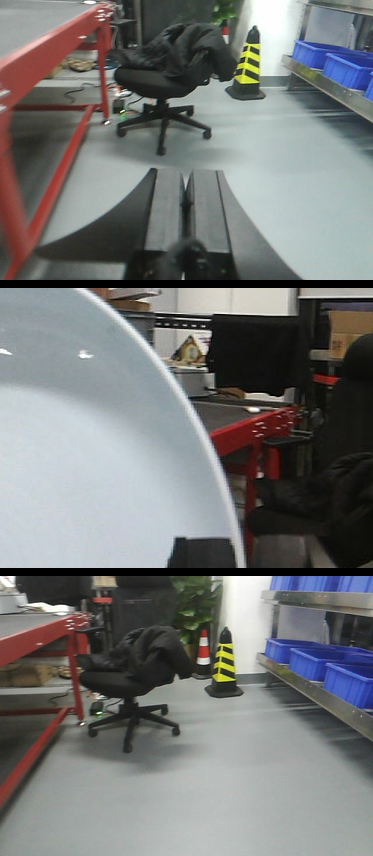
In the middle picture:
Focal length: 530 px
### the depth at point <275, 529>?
182.5 centimetres

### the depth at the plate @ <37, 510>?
17.9 centimetres

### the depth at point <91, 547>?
17.0 centimetres

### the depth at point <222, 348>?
249.2 centimetres

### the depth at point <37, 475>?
18.1 centimetres

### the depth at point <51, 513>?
17.6 centimetres

